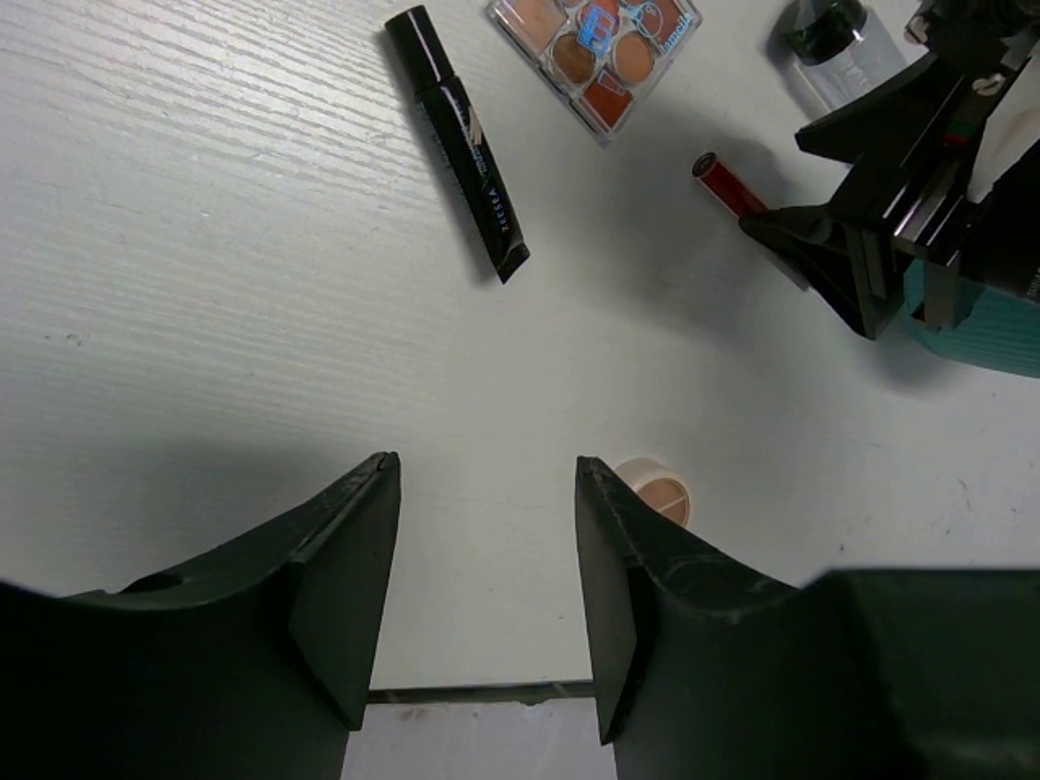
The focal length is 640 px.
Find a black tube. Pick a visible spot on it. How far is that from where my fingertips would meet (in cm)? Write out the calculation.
Where the fingertips would meet: at (484, 468), depth ≈ 14.9 cm
Black tube: at (442, 96), depth ≈ 22.1 cm
Forward = object depth - fingertip depth = 22.1 - 14.9 = 7.2 cm
Right of the fingertips ≈ -1.7 cm
Down from the fingertips ≈ -12.1 cm
Straight-line distance = sqrt(forward^2 + right^2 + down^2) = sqrt(7.2^2 + (-1.7)^2 + (-12.1)^2) = 14.2 cm
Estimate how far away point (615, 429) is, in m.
0.307
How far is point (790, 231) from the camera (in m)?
0.249
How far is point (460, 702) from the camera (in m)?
0.301
